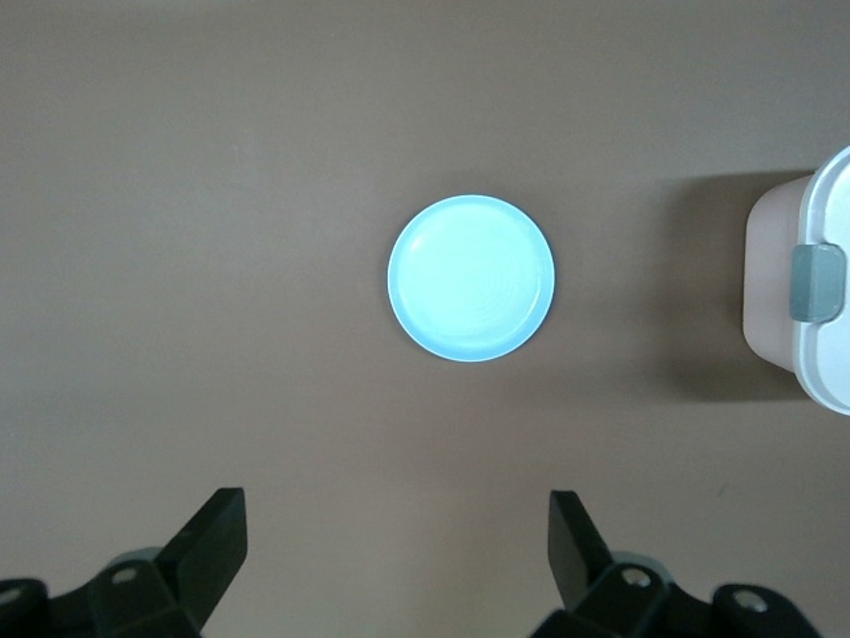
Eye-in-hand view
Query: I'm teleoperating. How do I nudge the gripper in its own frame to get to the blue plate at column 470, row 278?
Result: right by 57 millimeters, up by 77 millimeters, forward by 432 millimeters
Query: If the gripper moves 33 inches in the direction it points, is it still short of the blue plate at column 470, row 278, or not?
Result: no
